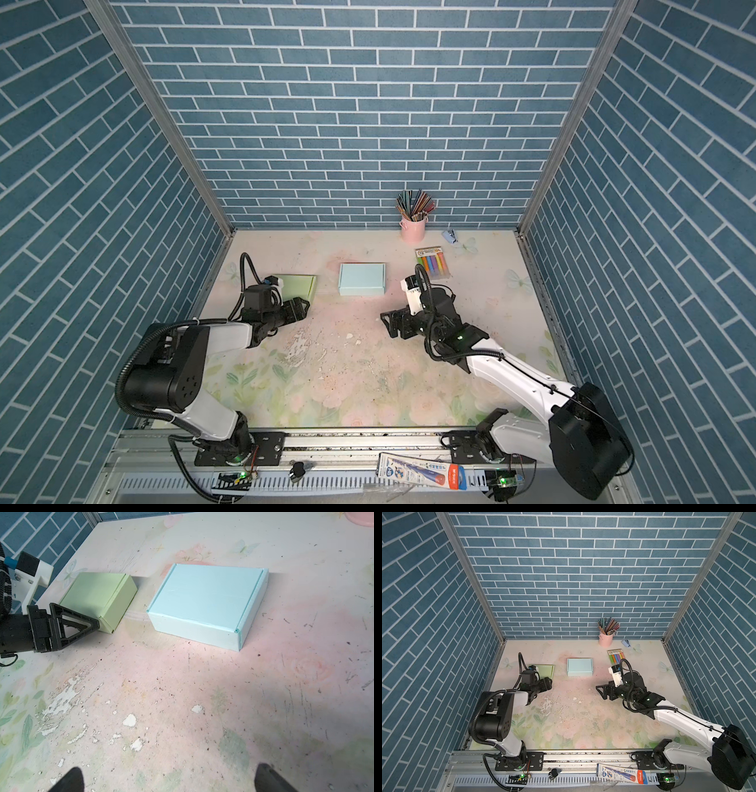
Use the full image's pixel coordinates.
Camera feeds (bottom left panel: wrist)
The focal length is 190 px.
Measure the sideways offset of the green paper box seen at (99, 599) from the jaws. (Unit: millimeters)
126 mm left, approximately.
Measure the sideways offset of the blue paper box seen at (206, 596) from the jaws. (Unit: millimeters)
62 mm right, approximately.
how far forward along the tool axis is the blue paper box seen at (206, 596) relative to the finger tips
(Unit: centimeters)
I'd say 23.0 cm.
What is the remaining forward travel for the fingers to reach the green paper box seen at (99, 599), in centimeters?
Estimated 33.1 cm.
